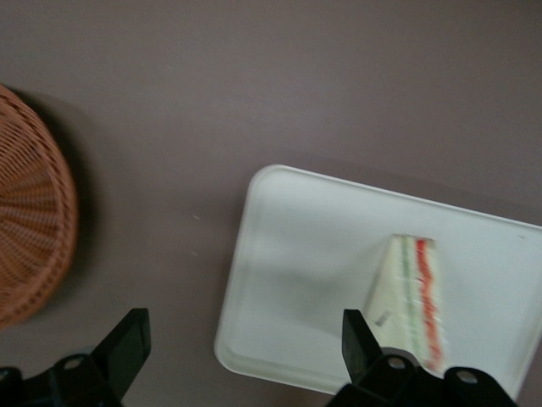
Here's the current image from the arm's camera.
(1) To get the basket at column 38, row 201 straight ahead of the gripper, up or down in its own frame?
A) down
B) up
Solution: B) up
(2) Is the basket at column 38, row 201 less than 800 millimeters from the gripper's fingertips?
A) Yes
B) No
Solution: A) Yes
